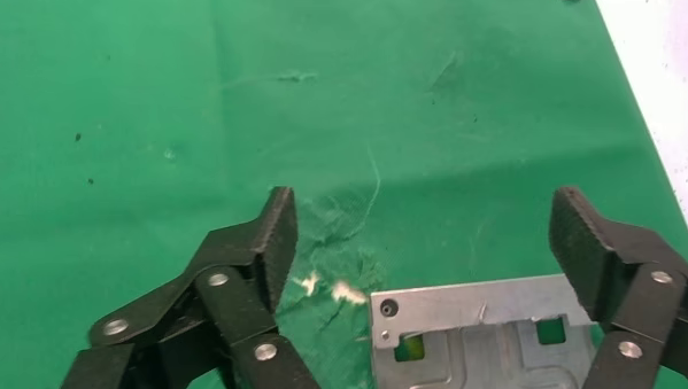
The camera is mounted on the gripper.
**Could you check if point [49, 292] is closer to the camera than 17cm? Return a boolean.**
False

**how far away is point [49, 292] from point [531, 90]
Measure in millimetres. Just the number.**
264

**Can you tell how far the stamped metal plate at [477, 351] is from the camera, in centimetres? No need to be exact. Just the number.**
22

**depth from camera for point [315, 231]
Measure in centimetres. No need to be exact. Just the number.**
25

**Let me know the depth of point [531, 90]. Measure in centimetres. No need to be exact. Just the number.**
27

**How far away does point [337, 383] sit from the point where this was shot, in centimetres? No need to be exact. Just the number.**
23

